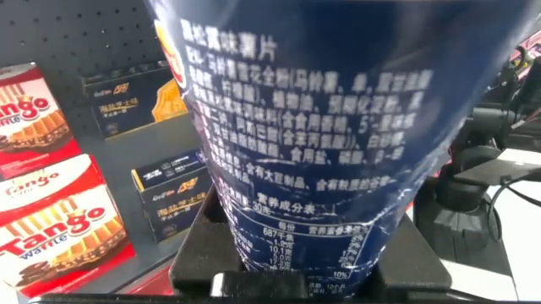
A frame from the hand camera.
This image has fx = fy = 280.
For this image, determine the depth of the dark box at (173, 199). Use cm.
Around 29.0 cm.
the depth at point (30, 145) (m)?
Around 0.334 m.
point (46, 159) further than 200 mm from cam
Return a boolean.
True
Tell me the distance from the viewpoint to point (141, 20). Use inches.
Around 15.2 in.
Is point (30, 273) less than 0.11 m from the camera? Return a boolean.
False
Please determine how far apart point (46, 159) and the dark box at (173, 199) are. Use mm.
Around 199 mm.
